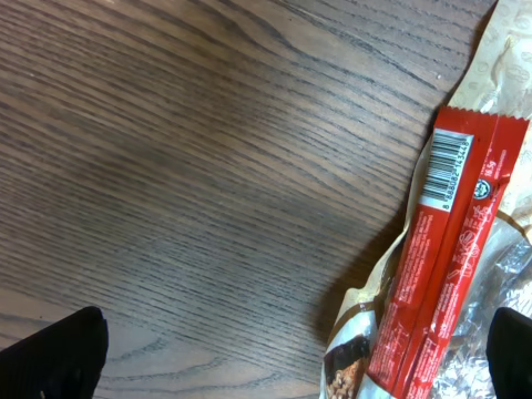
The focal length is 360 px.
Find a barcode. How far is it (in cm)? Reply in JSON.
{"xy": [450, 142], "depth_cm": 14.9}
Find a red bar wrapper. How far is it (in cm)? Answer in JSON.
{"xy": [477, 139], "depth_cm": 14.4}
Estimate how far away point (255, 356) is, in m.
0.184
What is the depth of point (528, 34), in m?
0.140
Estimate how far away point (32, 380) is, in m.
0.064
